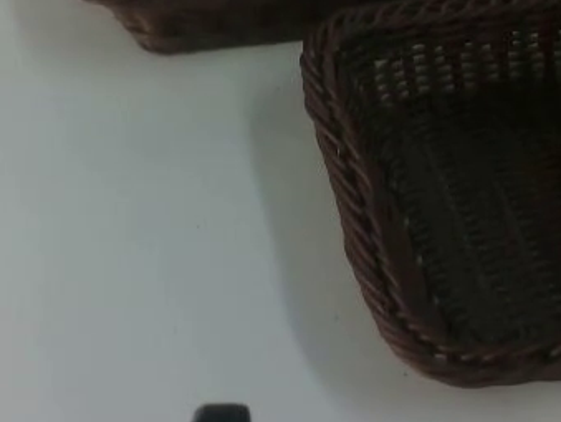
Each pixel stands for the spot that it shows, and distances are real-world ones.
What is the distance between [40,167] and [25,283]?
0.210 ft

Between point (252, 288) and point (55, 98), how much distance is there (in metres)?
0.15

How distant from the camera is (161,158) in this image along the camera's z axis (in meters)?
0.49

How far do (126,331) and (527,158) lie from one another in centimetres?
20.5

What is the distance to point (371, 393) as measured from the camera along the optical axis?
0.43 metres

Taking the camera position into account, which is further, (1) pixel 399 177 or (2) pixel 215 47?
(2) pixel 215 47

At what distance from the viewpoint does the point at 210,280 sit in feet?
1.50

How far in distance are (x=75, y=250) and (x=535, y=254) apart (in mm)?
207

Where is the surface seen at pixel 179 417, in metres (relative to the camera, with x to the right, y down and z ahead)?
(-0.041, 0.085, 0.419)

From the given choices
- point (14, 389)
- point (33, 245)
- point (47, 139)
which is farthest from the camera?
point (47, 139)

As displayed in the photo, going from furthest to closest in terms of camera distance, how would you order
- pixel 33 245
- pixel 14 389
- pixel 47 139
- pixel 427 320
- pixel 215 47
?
pixel 215 47, pixel 47 139, pixel 33 245, pixel 14 389, pixel 427 320

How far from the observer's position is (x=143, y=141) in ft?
1.64

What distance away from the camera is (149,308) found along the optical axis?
1.467 ft

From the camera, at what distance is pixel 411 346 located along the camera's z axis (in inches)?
14.73

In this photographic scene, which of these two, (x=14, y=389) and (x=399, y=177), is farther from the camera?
(x=399, y=177)

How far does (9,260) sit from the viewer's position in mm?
459

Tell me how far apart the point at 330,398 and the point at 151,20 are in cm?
20.3

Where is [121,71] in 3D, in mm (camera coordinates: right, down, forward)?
(-82, -72, 524)

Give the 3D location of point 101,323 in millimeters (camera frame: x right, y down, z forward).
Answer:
(-78, 49, 442)

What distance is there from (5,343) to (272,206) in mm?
135

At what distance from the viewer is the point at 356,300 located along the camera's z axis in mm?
453

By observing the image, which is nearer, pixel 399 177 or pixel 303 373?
pixel 303 373

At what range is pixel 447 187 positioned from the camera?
473 mm
